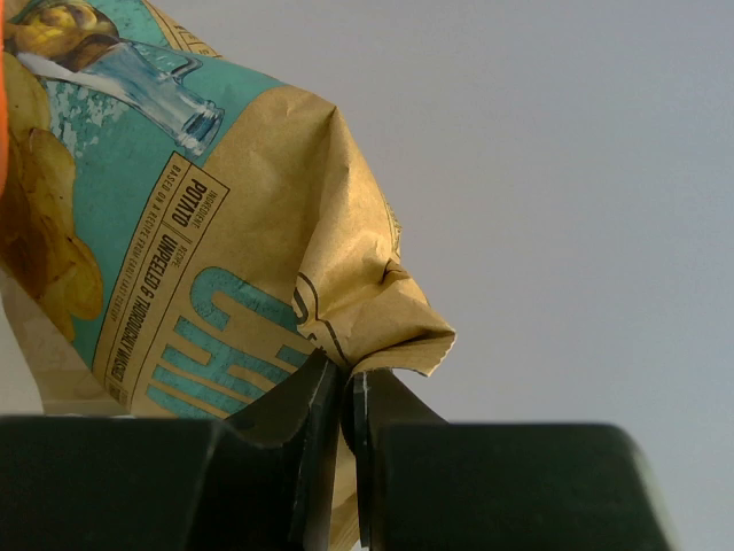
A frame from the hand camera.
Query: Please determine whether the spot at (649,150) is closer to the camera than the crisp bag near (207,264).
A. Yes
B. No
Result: B
